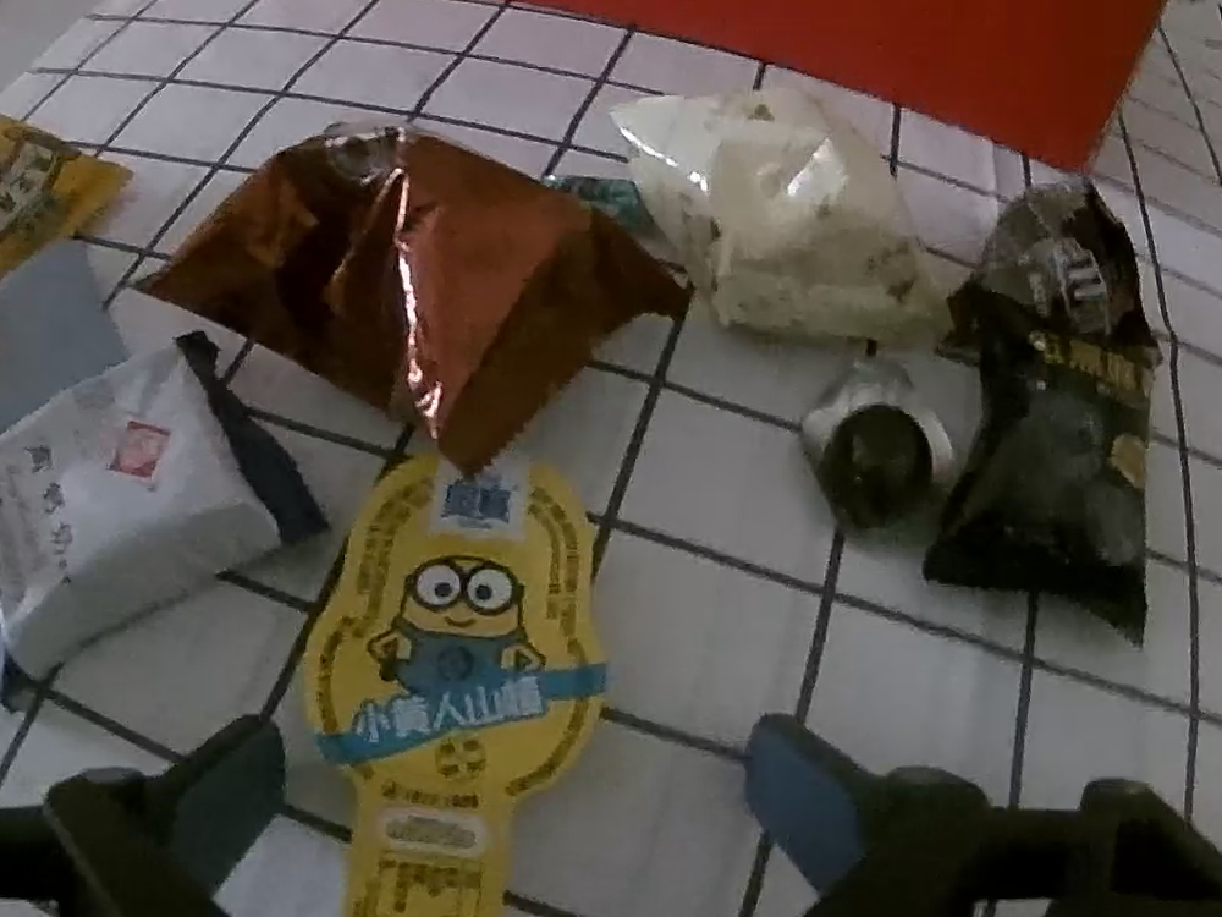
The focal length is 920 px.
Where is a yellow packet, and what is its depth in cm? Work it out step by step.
Position in the image: (458, 627)
Edge pixels: (308, 718), (599, 718)
Size in the image = 599 - 308 = 291 px
Actual size ≈ 5.1 cm
Distance from the camera = focal length · actual size / size in the image = 920 · 5.1 / 291 = 16.1 cm
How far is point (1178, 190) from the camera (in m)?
0.252
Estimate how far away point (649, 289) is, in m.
0.196
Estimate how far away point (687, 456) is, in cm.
19.3
